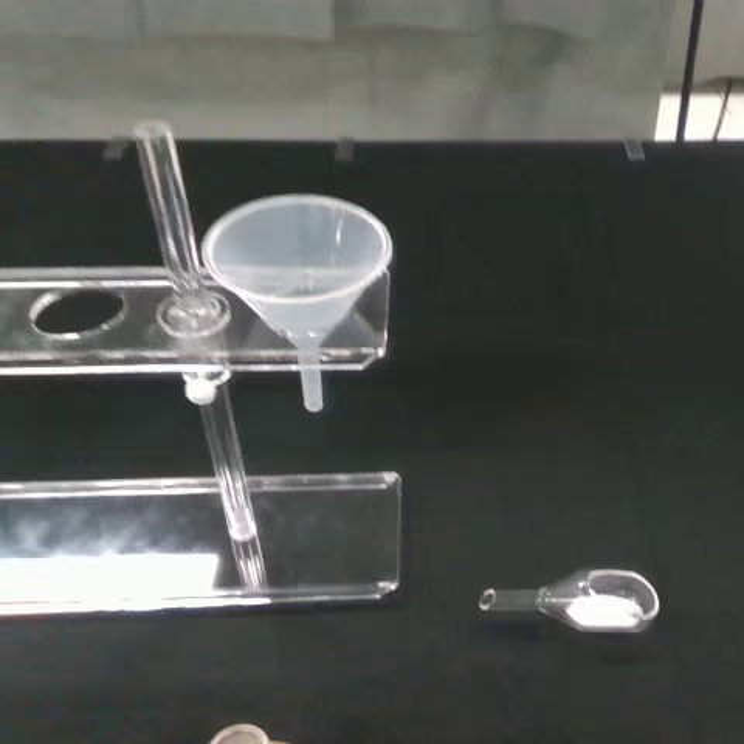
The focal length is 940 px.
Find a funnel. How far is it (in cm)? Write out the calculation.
Position in the image: (298, 254)
Opposite edges: (263, 319), (387, 230)
Apparent size = √((387 - 263)² + (319 - 230)²) = 153 px
Physical size ≈ 7.4 cm
Depth = focal length · physical size / apparent size = 940 · 7.4 / 153 = 45.5 cm
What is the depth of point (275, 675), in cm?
53.8
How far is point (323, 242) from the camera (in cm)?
48.9
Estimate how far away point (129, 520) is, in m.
0.618
